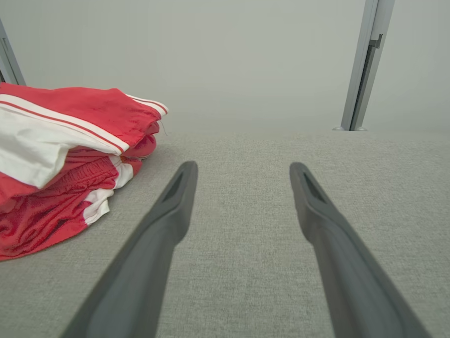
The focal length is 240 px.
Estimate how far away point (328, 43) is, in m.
0.629
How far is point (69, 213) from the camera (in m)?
0.238
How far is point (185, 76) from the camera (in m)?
0.694
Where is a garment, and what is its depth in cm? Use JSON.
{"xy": [53, 164], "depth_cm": 20.9}
